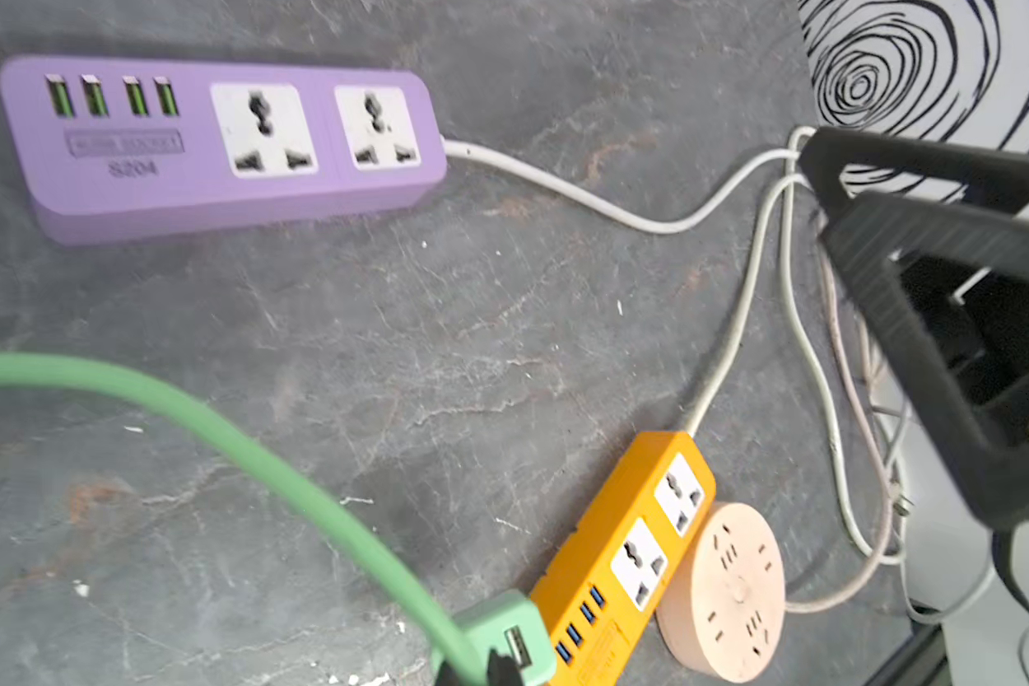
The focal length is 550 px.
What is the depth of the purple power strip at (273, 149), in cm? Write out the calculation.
Actual size ~ 15.6 cm
Endpoints: (16, 149), (443, 149)
Size in pixels = 443 - 16 = 427 px
Depth = focal length * actual size / size in pixels = 550 * 15.6 / 427 = 20.1 cm
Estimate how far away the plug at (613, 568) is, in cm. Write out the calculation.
Actual size ~ 5.9 cm
Endpoints: (565, 542), (662, 595)
Size in pixels = sqrt((662 - 565)**2 + (595 - 542)**2) = 111 px
Depth = focal length * actual size / size in pixels = 550 * 5.9 / 111 = 29.2 cm
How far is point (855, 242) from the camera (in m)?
0.134
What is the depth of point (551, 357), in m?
0.322
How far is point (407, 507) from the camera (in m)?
0.261
